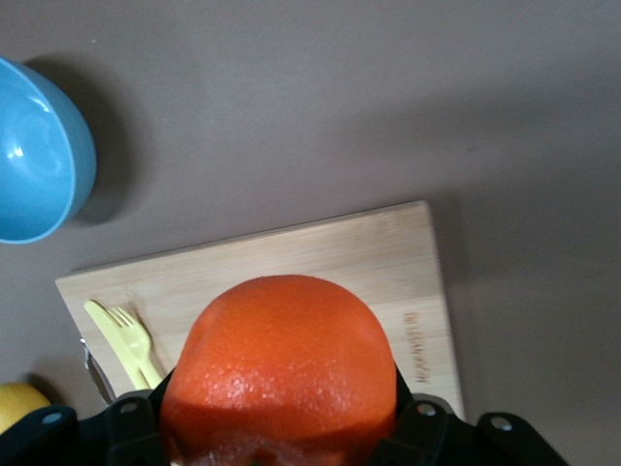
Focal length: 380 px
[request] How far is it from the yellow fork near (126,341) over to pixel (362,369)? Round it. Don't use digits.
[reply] thirty centimetres
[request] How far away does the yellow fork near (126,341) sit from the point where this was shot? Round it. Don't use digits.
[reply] thirty-four centimetres
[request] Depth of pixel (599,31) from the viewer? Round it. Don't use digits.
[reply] twenty-three centimetres
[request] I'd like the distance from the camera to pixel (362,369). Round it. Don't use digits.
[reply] eleven centimetres
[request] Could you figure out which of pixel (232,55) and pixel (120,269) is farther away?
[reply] pixel (120,269)
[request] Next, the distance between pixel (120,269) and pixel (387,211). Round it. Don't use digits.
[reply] twenty-three centimetres
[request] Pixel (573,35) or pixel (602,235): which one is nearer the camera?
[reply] pixel (573,35)
